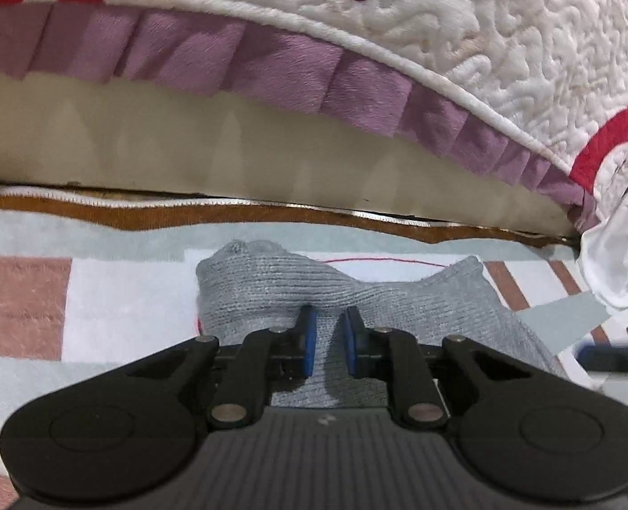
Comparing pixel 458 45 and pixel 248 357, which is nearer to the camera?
pixel 248 357

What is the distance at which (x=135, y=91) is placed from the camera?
162mm

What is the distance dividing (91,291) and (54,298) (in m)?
0.02

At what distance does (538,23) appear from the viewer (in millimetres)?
168

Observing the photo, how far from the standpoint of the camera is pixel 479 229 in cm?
37.3

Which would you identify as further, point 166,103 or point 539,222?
point 539,222

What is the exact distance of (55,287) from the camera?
0.490 feet

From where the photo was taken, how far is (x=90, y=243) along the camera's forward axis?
0.18 meters

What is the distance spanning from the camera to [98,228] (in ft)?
0.61

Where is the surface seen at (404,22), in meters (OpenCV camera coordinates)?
(0.054, -0.141, 0.163)

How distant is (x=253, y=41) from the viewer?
0.16 meters

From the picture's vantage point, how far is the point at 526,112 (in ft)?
0.76

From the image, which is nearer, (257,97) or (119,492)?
(119,492)

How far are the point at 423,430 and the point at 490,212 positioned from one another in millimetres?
359

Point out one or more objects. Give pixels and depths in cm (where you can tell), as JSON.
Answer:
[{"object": "white quilted bedspread", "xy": [456, 51], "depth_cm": 18.4}, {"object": "purple frill", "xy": [276, 64], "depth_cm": 17.0}, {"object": "checked rug", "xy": [75, 319], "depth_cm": 14.4}, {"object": "grey knit garment", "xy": [276, 284]}]

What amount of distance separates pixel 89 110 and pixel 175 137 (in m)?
0.06

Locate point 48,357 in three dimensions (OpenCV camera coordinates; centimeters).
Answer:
(-13.5, 5.3, 12.4)

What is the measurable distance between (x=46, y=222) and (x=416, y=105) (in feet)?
0.88
